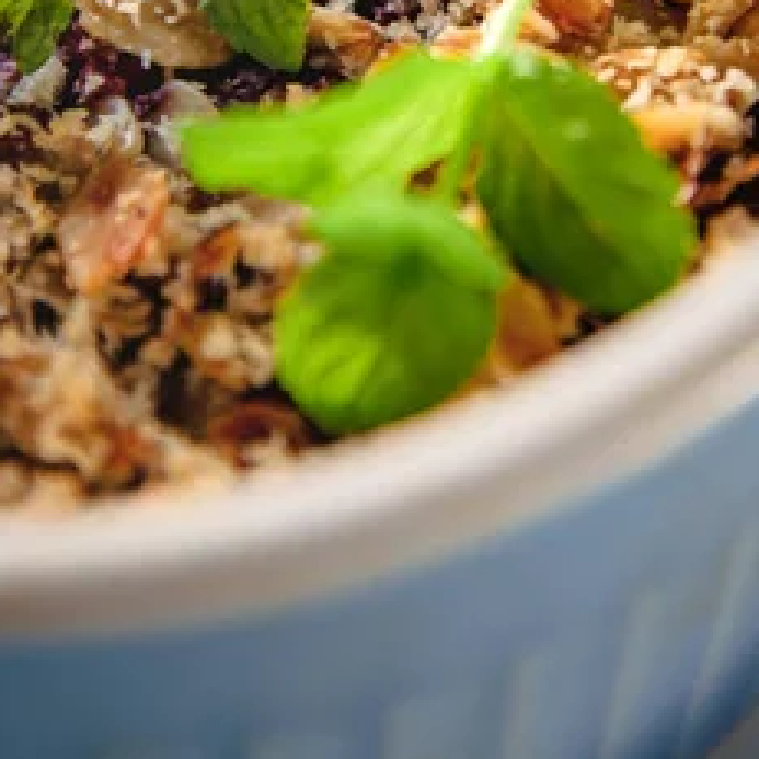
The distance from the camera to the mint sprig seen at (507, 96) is 17.5 cm.
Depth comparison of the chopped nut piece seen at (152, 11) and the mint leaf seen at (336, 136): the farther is the chopped nut piece.
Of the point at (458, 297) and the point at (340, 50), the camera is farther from the point at (340, 50).
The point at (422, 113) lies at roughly 17.5 cm from the camera.
